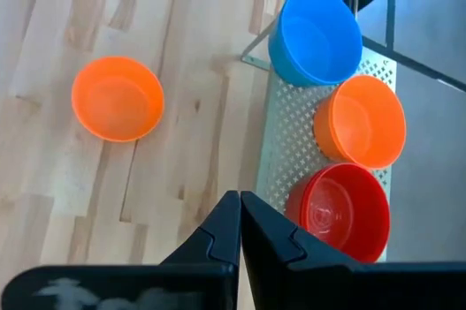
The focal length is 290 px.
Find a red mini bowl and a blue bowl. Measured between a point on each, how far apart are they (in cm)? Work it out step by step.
Red mini bowl: pixel (337, 202), depth ≈ 37.0 cm
Blue bowl: pixel (315, 38), depth ≈ 38.4 cm
Difference in the image plane ≈ 22.0 cm
Depth difference = 38.4 - 37.0 = 1.4 cm
Total distance = √(difference in the image plane² + depth difference²) = √(22.0² + 1.4²) = 22.0 cm
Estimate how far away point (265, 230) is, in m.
0.074
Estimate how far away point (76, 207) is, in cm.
39.5
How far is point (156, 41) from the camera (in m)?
0.466
